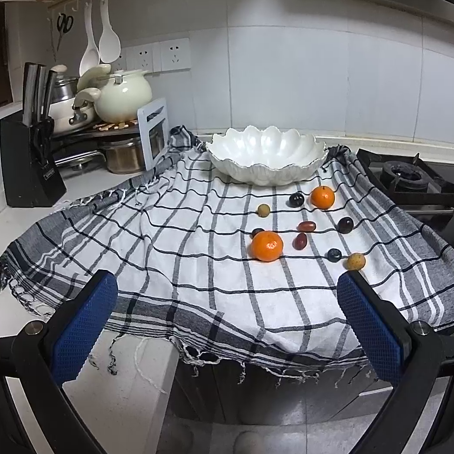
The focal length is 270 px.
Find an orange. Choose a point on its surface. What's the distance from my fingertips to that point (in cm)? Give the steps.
Where the fingertips would meet: at (226, 264), depth ≈ 13.1 cm
Orange: at (267, 244), depth ≈ 35.8 cm
Forward = object depth − fingertip depth = 35.8 − 13.1 = 22.7 cm
Right of the fingertips ≈ 5.6 cm
Down from the fingertips ≈ 3.2 cm
Total distance = √(forward² + right² + down²) = √(22.7² + 5.6² + 3.2²) = 23.6 cm
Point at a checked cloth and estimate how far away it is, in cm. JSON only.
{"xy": [170, 232], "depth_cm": 43.5}
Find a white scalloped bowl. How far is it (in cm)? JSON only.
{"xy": [255, 152], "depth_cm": 69.7}
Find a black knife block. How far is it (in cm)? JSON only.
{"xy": [31, 176], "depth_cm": 47.7}
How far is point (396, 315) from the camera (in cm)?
7.2
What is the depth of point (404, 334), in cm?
6.2
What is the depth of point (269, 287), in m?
0.323
